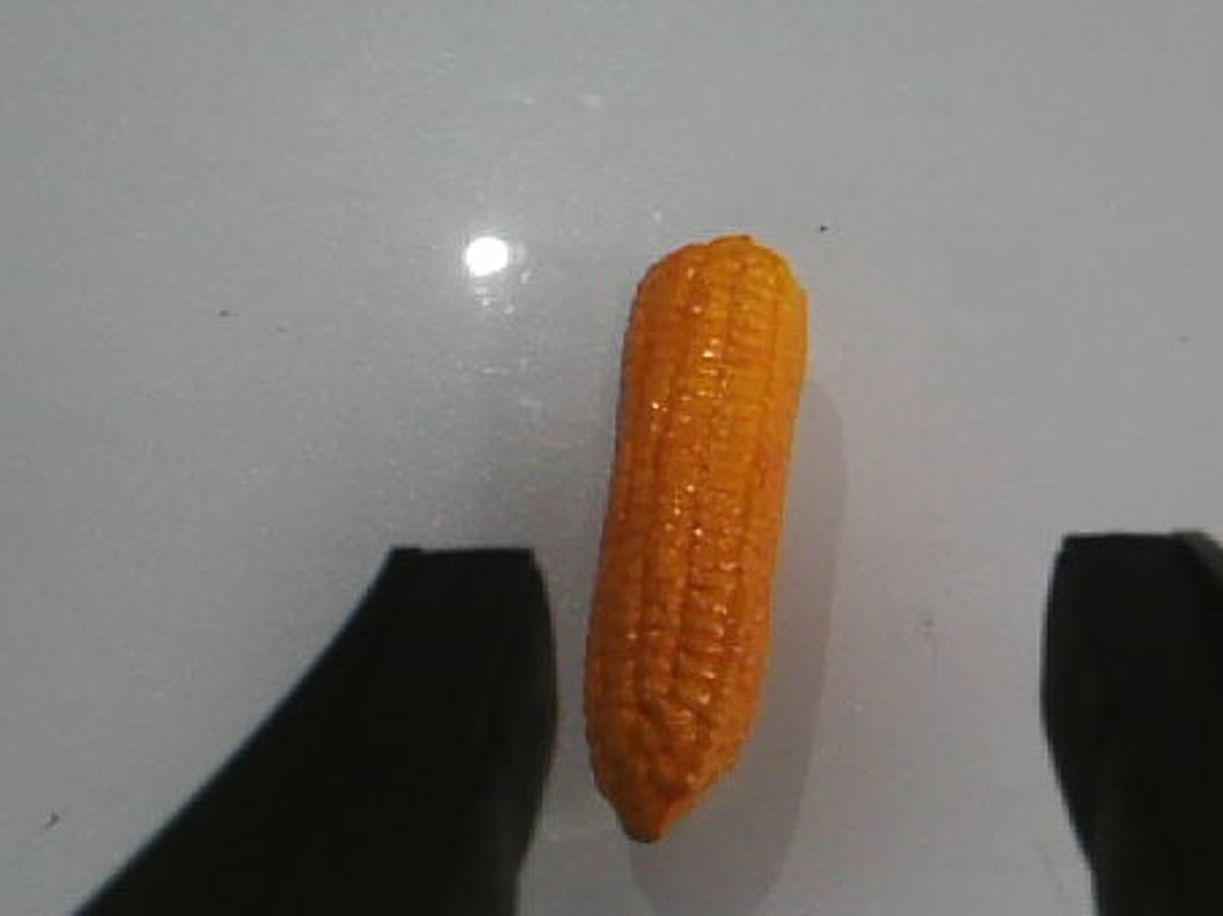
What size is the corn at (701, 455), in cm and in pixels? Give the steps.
True size ≈ 13.4 cm
Edge pixels: (654, 838), (729, 238)
Apparent size = √((729 − 654)² + (838 − 238)²) = 605 px
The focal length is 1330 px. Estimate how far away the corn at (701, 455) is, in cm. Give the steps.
Depth = focal length × true size / apparent size = 1330 × 13.4 / 605 = 29.5 cm
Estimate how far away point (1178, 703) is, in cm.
9.0
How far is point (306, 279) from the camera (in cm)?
36.2
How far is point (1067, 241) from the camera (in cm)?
37.1
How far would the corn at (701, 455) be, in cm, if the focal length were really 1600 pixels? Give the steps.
Depth = focal length × true size / apparent size = 1600 × 13.4 / 605 = 35.4 cm
